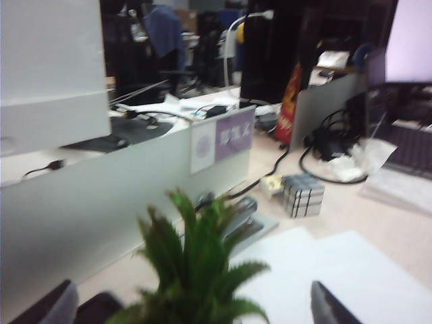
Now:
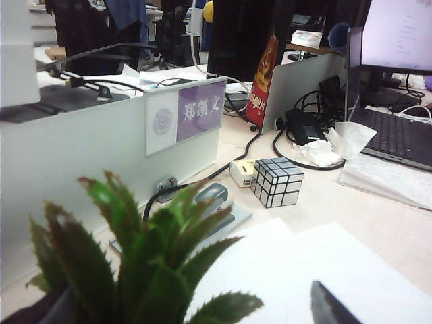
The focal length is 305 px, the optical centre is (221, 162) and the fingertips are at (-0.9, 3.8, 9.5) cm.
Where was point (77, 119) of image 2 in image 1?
[142, 148]
